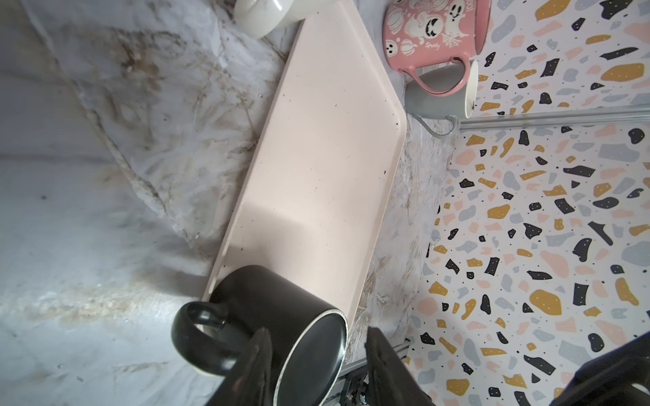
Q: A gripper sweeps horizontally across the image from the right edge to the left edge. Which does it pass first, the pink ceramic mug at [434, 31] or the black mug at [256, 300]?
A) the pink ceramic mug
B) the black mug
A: A
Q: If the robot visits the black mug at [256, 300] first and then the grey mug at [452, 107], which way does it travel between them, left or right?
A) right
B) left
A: A
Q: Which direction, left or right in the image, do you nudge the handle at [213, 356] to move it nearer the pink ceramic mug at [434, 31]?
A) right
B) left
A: A
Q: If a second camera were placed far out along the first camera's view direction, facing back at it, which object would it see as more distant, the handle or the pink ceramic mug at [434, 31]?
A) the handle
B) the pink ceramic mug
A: A
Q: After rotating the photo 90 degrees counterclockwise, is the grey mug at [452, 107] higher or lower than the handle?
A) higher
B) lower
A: A
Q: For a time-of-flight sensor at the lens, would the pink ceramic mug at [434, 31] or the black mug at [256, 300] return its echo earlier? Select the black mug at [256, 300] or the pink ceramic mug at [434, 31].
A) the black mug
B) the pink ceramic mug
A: A
